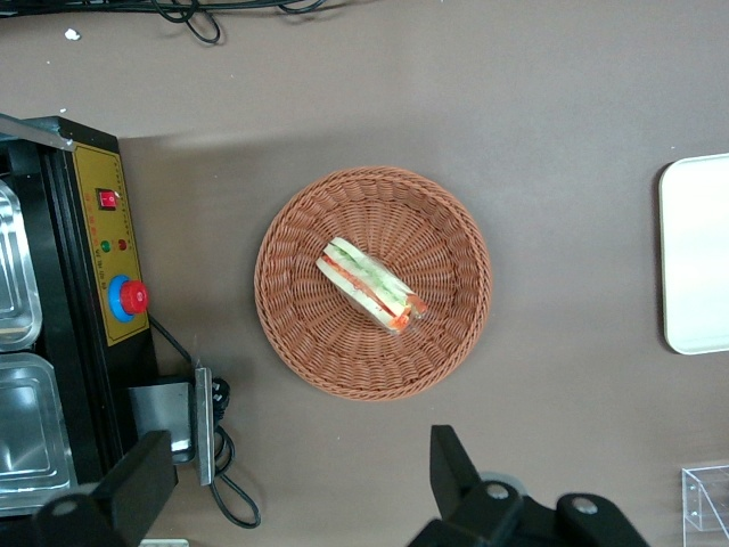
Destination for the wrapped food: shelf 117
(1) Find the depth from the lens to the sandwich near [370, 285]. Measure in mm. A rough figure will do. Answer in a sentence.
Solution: Along the camera's viewing axis, the sandwich near [370, 285] is 500mm out.
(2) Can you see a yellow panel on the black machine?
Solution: Yes, the black machine has a yellow panel.
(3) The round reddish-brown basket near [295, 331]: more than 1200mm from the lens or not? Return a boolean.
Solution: false
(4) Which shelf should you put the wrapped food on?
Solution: Shelf 117
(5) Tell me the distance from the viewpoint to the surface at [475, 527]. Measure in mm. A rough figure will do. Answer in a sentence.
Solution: The camera is separated from the surface at [475, 527] by 92mm.
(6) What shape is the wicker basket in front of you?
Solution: Round
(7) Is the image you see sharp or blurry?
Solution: Mostly sharp
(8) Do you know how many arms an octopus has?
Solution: An octopus has eight arms.
